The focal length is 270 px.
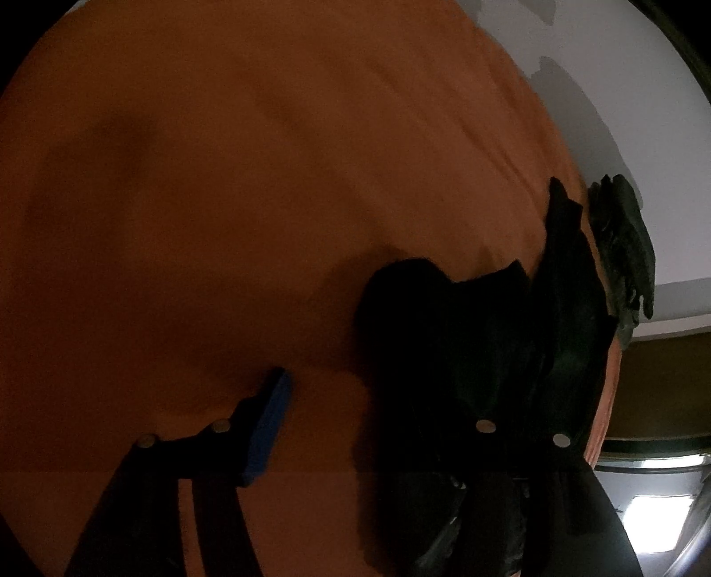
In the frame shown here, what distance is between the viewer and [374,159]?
13.0 centimetres

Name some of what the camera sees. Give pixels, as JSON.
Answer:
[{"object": "crumpled dark green-black garment", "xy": [622, 249]}]

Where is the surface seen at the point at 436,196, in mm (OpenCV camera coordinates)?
(48, -59, 149)

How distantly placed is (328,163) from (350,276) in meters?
0.054

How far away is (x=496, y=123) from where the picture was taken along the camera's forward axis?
0.739 feet

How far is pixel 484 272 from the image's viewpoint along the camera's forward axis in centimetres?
16.5

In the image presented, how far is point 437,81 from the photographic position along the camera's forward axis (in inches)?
7.19

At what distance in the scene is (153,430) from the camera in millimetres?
69

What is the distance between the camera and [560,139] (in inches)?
16.28

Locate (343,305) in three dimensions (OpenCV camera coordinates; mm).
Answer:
(-5, 3, 113)

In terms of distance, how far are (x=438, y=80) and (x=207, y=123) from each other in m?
0.210

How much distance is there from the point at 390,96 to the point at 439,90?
0.243ft

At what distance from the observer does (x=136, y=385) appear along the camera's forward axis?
2.71 inches

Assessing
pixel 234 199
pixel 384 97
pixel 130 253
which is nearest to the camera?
pixel 130 253

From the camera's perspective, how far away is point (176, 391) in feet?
0.251

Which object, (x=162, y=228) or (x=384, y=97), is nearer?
(x=162, y=228)

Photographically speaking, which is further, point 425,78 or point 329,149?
point 425,78

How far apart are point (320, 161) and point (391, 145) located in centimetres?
5.0
